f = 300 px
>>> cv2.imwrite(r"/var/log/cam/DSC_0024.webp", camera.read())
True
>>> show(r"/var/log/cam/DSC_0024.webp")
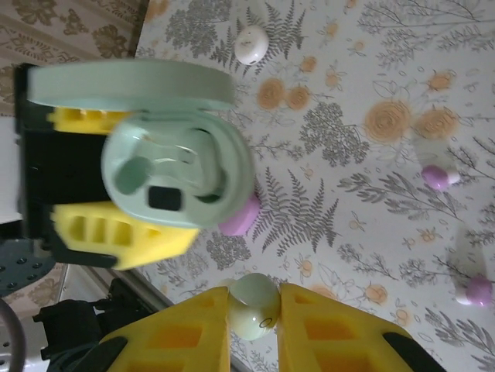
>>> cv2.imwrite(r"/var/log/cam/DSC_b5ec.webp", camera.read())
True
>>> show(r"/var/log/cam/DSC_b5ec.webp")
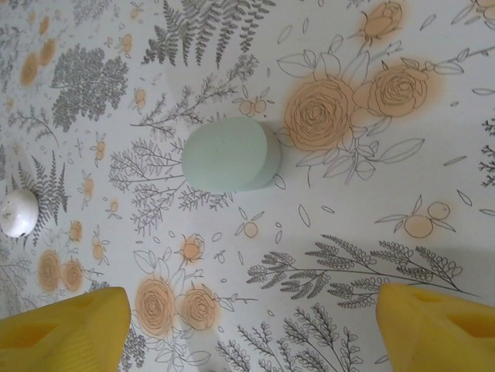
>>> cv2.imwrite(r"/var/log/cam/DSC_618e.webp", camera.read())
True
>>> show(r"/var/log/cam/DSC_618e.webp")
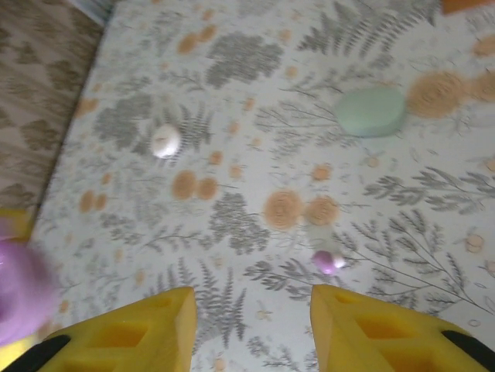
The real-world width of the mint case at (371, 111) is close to 0.058 m.
